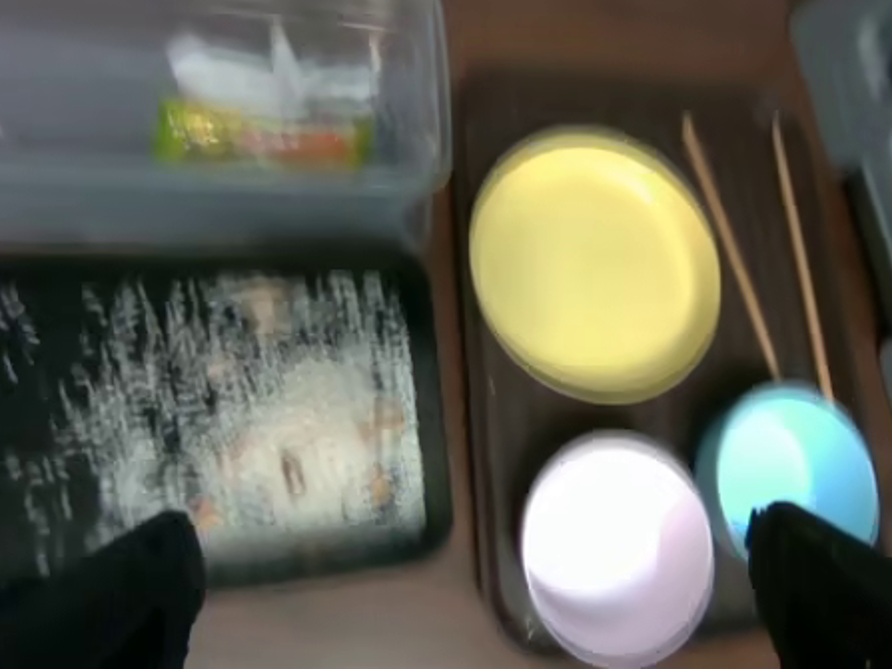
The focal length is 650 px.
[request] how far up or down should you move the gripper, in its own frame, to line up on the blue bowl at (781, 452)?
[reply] 218 millimetres down.
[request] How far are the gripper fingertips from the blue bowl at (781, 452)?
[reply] 428 millimetres.
